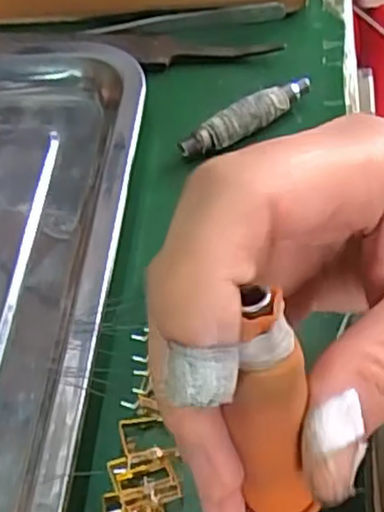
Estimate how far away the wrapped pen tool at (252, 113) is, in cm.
33.4
